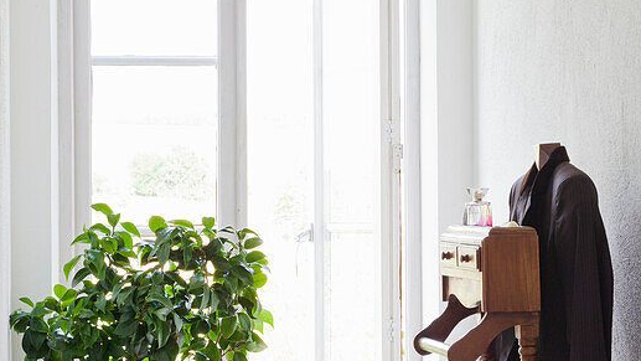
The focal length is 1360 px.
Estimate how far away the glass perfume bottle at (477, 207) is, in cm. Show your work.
Opposite edges: (478, 187), (478, 227)
True size ~ 9.6 cm
Apparent size = 227 - 187 = 40 px
Distance = focal length * true size / apparent size = 1360 * 9.6 / 40 = 326.4 cm
